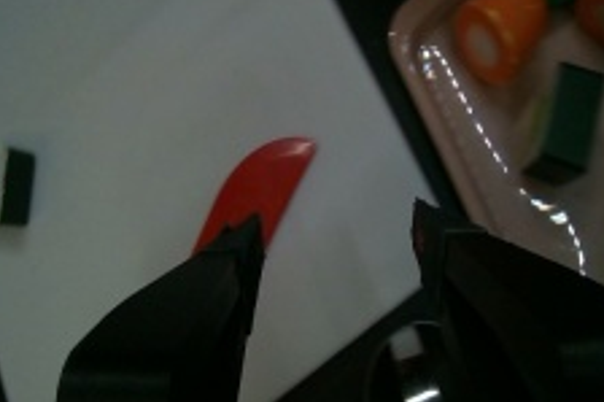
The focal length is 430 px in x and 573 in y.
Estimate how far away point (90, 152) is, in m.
0.272
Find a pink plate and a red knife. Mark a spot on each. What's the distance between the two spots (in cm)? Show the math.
Pink plate: at (497, 90), depth ≈ 23.5 cm
Red knife: at (254, 190), depth ≈ 24.9 cm
Offset in the image plane ≈ 14.3 cm
Depth offset = 24.9 - 23.5 = 1.4 cm
Distance = √(offset in the image plane² + depth offset²) = √(14.3² + 1.4²) = 14.4 cm
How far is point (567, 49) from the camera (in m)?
0.230
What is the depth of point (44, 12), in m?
0.294
